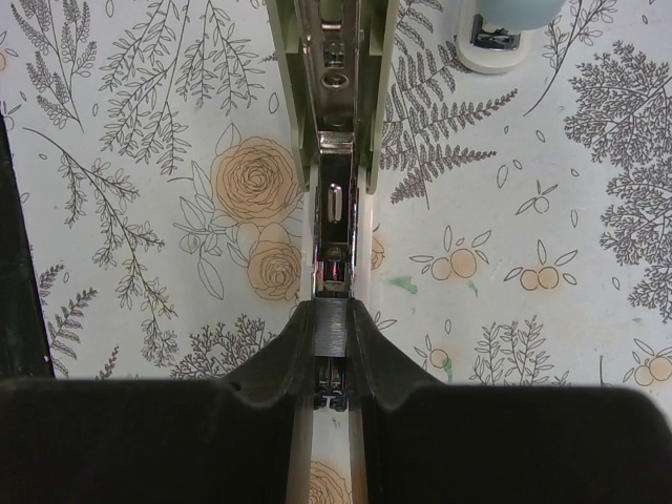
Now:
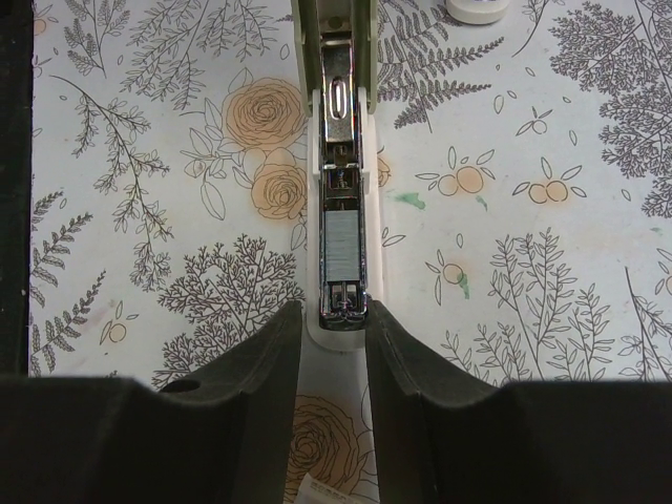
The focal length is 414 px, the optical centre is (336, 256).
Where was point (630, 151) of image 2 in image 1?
[629, 235]
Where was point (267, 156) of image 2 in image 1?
[261, 233]
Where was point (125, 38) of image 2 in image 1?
[96, 80]
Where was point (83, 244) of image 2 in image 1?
[93, 319]
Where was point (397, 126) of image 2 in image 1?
[393, 201]
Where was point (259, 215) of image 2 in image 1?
[257, 296]
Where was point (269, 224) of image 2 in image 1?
[266, 305]
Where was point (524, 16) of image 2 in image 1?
[544, 60]
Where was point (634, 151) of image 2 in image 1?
[634, 236]
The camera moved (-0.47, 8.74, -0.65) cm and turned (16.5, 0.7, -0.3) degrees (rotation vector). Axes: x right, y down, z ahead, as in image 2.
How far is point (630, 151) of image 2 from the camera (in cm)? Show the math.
Same point in image 1: (629, 235)
Lens distortion: small
Without the rotation = (629, 235) rotated by (-16.5, -0.7, 0.3) degrees = (629, 357)
Parallax in y = 357 - 151 = 206 px
Pixels from centre = 357 - 256 = 101 px
Depth = (focal length * move down - pixels from centre * move ahead) / parallax = (414 * 8.74 - 101 * (-0.65)) / 206 = (3618.36 - (-65.65)) / 206 = 3684.01 / 206 = 17.9 cm
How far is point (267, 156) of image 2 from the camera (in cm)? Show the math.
Same point in image 1: (261, 233)
Lens distortion: small
Without the rotation = (261, 233) rotated by (-16.5, -0.7, 0.3) degrees = (254, 354)
Parallax in y = 354 - 156 = 198 px
Pixels from centre = 354 - 256 = 98 px
Depth = (focal length * move down - pixels from centre * move ahead) / parallax = (414 * 8.74 - 98 * (-0.65)) / 198 = (3618.36 - (-63.7)) / 198 = 3682.06 / 198 = 18.6 cm
